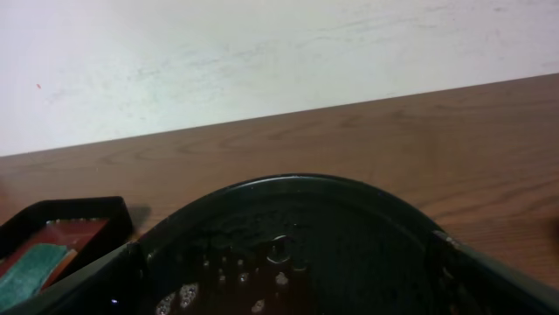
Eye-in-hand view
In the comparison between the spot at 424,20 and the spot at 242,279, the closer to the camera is the spot at 242,279.
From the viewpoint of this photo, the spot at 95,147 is 69.1 cm away.
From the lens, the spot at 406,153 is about 41.2 cm away.
